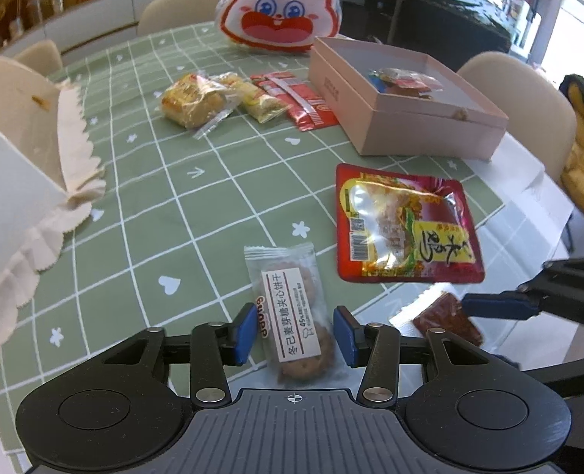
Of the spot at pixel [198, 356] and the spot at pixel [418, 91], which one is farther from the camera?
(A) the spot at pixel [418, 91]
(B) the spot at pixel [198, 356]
(A)
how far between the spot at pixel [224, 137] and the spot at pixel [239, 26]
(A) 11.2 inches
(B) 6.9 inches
(A)
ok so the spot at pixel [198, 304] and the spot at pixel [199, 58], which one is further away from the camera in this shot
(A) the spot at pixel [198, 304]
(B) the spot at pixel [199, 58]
(B)
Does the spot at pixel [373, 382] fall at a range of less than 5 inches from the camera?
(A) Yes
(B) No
(A)
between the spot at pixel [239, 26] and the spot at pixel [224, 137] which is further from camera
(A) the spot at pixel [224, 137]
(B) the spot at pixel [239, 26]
(B)
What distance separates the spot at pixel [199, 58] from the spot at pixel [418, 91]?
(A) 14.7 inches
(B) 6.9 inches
(A)
